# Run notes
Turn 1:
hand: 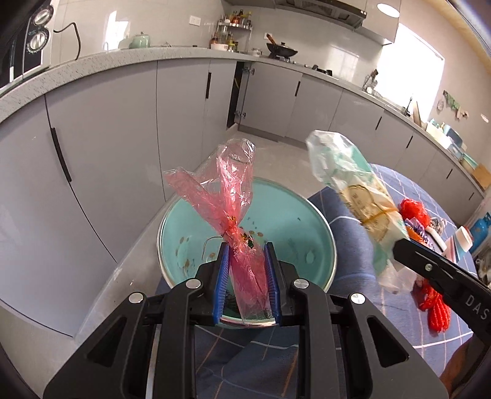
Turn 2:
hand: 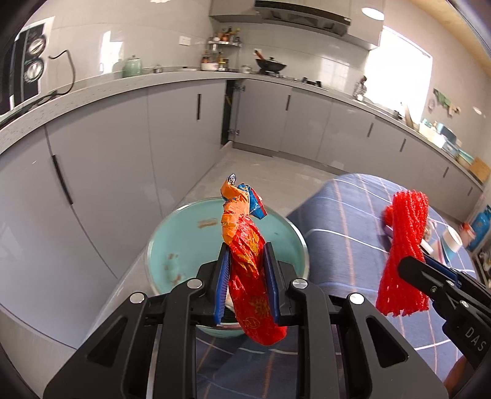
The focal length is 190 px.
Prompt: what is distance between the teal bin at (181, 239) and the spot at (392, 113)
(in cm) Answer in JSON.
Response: {"estimate_cm": 259.1}

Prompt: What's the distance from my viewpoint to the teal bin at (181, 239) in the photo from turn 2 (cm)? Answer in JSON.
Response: {"estimate_cm": 31.6}

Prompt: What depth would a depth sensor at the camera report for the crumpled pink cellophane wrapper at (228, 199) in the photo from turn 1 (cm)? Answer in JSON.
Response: {"estimate_cm": 13.3}

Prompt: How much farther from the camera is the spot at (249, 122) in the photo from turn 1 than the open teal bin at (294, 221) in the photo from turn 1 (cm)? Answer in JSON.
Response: {"estimate_cm": 143.2}

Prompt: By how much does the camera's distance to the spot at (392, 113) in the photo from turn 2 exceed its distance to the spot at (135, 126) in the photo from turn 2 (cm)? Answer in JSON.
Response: {"estimate_cm": 109.2}

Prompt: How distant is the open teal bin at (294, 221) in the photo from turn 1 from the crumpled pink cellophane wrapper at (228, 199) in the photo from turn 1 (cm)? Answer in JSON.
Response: {"estimate_cm": 19.6}

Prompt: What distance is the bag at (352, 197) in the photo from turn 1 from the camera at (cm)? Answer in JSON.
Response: {"estimate_cm": 13.6}

